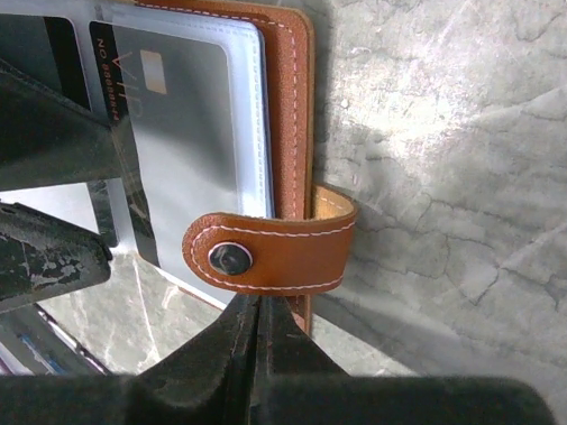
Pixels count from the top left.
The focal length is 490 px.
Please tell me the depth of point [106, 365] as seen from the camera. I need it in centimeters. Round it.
It's roughly 31 cm from the lens.
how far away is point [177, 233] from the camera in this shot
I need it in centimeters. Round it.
It's about 16 cm away.
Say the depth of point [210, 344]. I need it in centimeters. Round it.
Its depth is about 9 cm.
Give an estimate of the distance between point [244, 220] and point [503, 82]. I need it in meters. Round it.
I'd say 0.06 m.
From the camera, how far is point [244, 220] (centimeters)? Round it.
Around 11 cm.
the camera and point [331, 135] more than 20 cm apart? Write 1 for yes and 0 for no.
0
